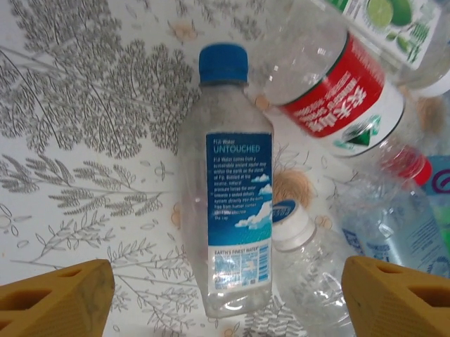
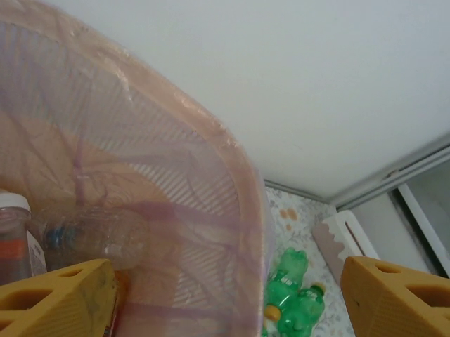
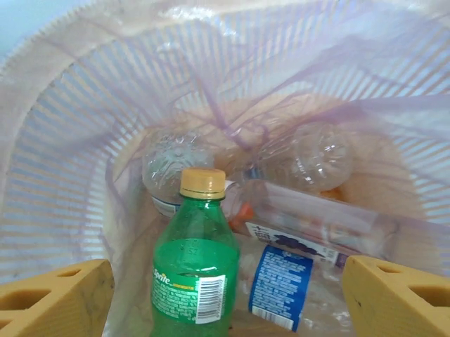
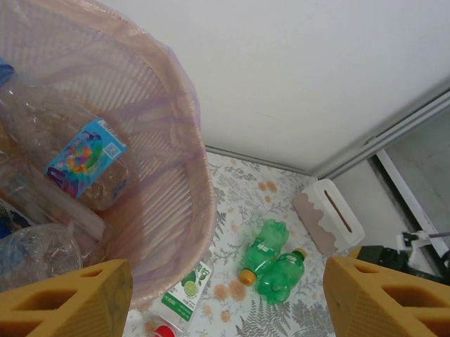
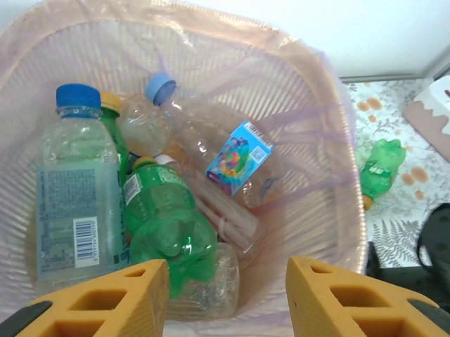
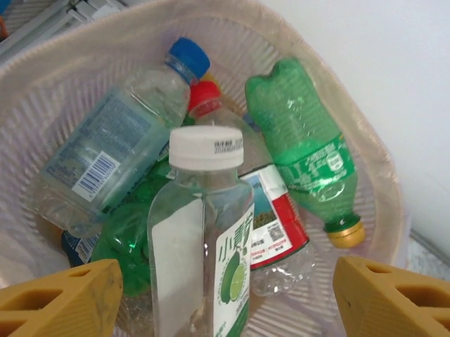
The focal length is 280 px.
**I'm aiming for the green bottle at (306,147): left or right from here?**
Right

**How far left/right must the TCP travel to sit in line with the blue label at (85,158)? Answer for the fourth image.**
Left: 0.126 metres

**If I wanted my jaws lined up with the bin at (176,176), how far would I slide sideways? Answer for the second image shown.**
Left: 0.043 metres

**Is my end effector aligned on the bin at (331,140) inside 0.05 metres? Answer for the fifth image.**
No

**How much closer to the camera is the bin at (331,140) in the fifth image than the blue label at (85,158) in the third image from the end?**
0.033 metres

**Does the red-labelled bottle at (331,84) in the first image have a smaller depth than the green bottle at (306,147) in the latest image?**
Yes

